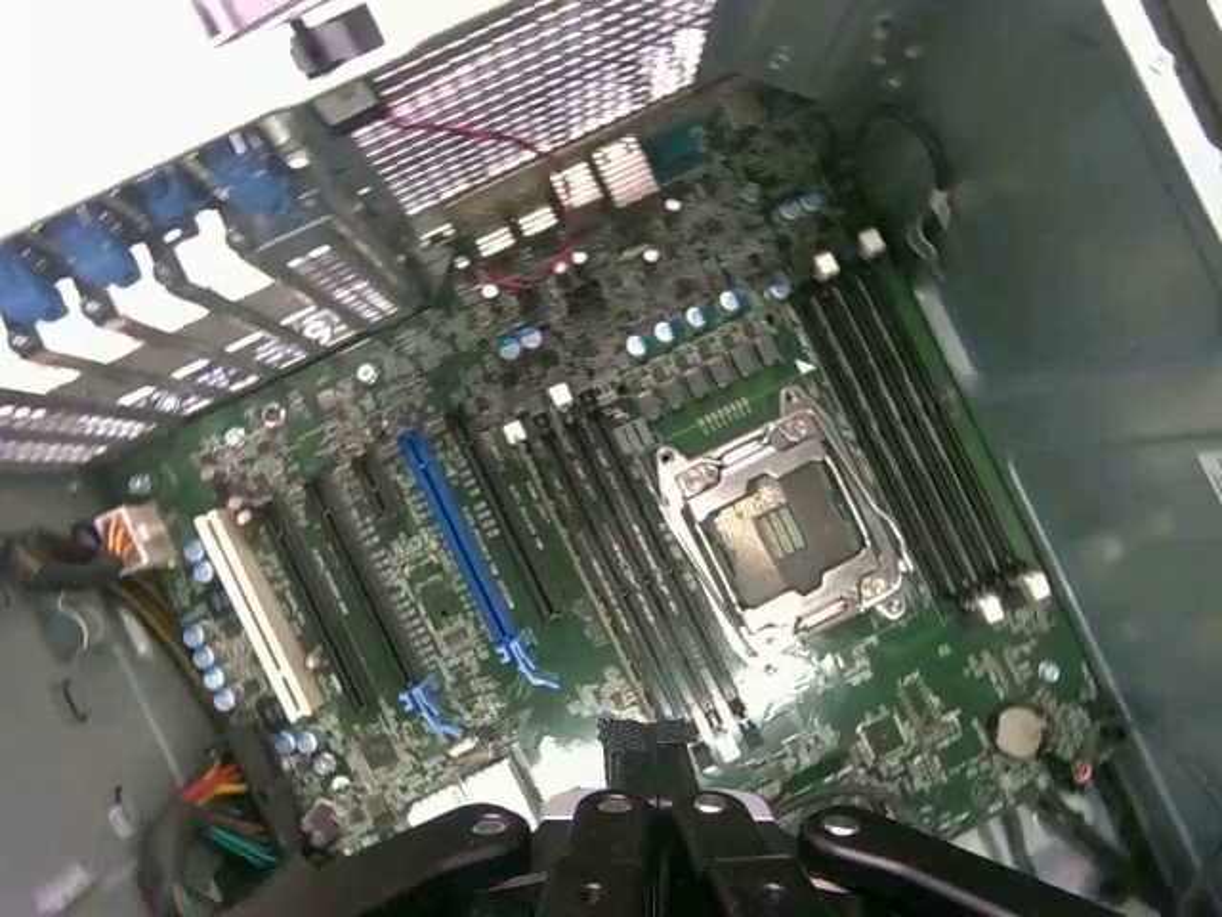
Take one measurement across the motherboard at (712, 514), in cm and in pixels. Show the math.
Physical size ≈ 31.2 cm
Endpoints: (259, 725), (959, 400)
Apparent size = √((959 − 259)² + (725 − 400)²) = 772 px
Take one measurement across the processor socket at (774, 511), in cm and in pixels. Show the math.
Physical size ≈ 8.3 cm
Endpoints: (740, 438), (828, 624)
Apparent size = √((828 − 740)² + (624 − 438)²) = 206 px
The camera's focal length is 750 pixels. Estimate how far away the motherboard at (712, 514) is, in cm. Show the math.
Depth = focal length × physical size ÷ apparent size = 750 × 31.2 ÷ 772 = 30.3 cm
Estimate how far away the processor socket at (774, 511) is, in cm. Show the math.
Depth = focal length × physical size ÷ apparent size = 750 × 8.3 ÷ 206 = 30.2 cm
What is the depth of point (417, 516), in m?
0.303
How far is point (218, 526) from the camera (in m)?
0.286
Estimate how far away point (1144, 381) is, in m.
0.213
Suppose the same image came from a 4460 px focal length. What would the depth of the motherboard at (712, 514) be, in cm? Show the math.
Depth = focal length × physical size ÷ apparent size = 4460 × 31.2 ÷ 772 = 180.2 cm
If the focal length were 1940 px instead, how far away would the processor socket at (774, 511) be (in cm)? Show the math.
Depth = focal length × physical size ÷ apparent size = 1940 × 8.3 ÷ 206 = 78.2 cm
